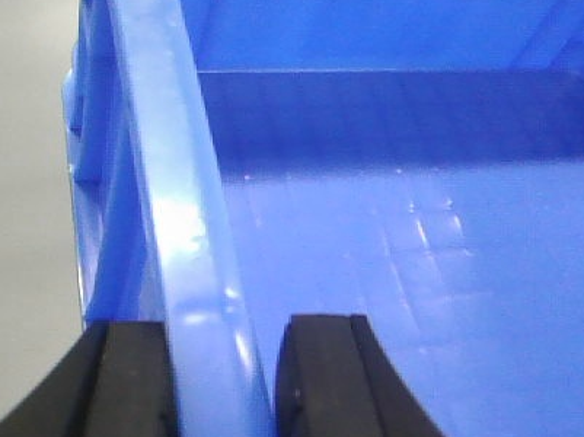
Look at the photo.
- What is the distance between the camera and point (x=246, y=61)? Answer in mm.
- 376 mm
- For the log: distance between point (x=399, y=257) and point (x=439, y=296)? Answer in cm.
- 2.4 cm
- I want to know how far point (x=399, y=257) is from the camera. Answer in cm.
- 34.2 cm
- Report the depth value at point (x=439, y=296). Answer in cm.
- 33.7 cm
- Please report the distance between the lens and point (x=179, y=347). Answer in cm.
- 10.6 cm
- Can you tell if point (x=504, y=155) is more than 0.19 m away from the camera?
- Yes
